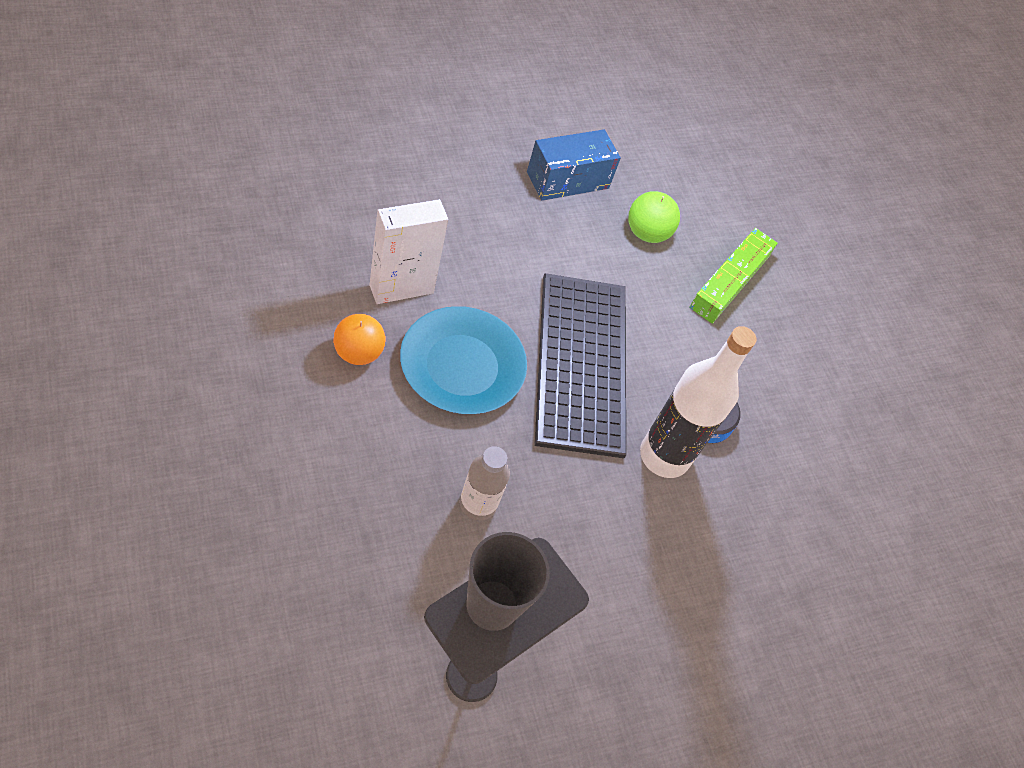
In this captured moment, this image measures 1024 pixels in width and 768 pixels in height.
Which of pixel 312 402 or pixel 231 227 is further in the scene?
pixel 231 227

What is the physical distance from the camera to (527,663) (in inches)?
49.19

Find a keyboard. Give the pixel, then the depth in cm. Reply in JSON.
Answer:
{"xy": [582, 367], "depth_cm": 147.8}

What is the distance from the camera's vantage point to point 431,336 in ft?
4.816

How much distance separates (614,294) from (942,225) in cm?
67.4

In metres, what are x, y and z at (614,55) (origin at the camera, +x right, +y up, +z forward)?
(0.191, 0.613, 1.885)

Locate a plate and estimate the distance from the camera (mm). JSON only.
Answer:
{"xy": [463, 360], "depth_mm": 1462}

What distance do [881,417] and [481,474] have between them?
0.679 metres

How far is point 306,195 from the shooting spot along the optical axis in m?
1.574

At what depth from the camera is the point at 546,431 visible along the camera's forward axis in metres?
1.409

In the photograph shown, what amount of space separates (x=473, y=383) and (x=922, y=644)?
70.9 centimetres

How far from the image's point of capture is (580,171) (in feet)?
5.346

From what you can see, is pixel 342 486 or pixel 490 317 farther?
pixel 490 317

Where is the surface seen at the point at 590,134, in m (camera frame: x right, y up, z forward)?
(0.129, 0.409, 1.654)

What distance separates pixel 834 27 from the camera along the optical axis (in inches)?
80.96

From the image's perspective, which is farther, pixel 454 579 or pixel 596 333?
pixel 596 333

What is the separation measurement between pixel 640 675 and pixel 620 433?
33.8cm

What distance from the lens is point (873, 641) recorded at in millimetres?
1351

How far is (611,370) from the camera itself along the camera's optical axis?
58.45 inches
